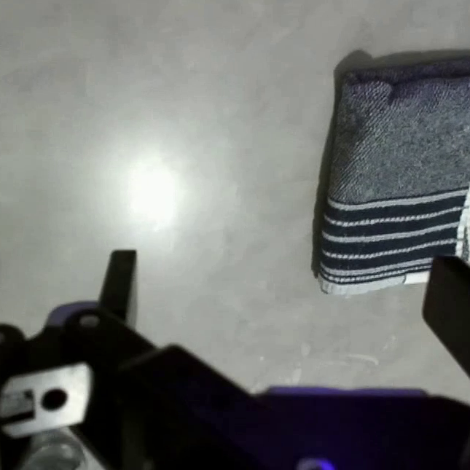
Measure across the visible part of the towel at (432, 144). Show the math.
Real size ≈ 24.7 cm
Edge pixels: (416, 281), (442, 61)
Apparent size = √((442 − 416)² + (281 − 61)²) = 222 px
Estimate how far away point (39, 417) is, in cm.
11.2
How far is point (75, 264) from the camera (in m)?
0.56
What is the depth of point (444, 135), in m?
0.54
